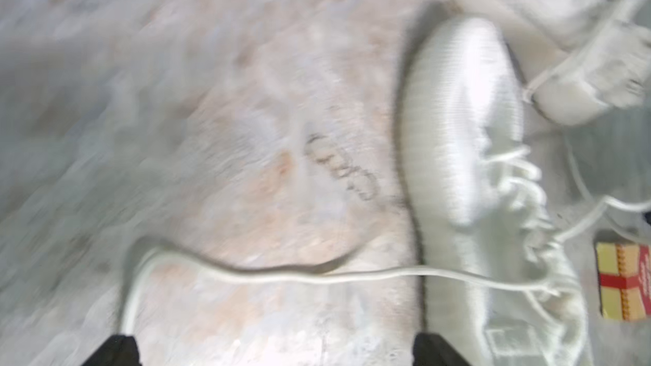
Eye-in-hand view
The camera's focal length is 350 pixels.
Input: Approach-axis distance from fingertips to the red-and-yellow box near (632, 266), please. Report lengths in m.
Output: 0.190
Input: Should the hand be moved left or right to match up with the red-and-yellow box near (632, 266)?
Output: right
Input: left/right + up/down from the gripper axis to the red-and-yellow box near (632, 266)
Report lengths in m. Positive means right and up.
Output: 0.343, -0.152
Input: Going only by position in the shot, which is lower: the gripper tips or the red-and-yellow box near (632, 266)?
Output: the gripper tips
